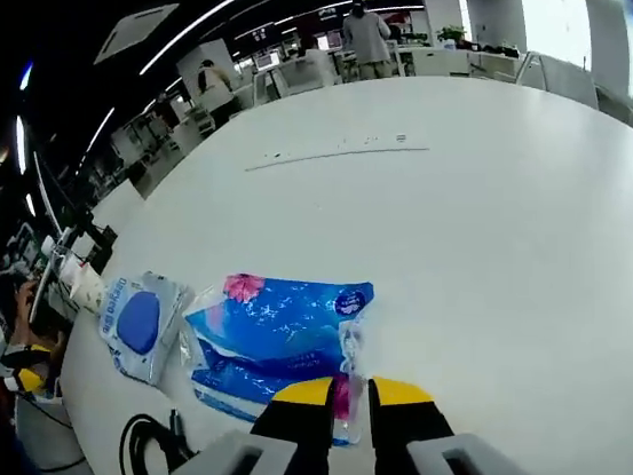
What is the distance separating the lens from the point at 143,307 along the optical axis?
0.228m

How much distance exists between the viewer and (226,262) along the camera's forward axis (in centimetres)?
24.4

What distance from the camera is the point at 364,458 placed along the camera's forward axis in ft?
0.294

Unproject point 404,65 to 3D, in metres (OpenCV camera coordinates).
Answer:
(0.912, -2.012, 2.127)

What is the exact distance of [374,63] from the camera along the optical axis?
6.418ft

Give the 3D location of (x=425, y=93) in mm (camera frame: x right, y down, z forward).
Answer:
(243, -355, 462)

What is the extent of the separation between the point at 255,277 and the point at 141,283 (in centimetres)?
20.2

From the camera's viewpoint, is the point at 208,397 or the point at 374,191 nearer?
the point at 208,397

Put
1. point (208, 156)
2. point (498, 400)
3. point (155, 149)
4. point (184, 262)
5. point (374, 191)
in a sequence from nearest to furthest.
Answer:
point (498, 400) < point (374, 191) < point (184, 262) < point (208, 156) < point (155, 149)

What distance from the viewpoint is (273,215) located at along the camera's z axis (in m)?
0.272

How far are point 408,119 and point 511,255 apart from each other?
0.306 metres

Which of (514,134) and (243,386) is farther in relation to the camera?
(514,134)

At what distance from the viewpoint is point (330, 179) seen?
28.7cm

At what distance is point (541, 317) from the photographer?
10.2 centimetres

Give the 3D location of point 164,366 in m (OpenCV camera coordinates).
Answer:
(-0.153, 0.118, 0.176)

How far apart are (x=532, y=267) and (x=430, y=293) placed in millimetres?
89

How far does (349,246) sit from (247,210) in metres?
0.158

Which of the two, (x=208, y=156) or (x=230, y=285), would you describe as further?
(x=208, y=156)

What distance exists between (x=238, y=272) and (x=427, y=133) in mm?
313

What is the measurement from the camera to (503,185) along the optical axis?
0.634 feet

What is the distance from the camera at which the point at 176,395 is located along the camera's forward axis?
0.151 m

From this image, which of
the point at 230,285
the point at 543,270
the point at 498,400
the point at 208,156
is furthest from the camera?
the point at 208,156

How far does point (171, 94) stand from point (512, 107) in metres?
5.305
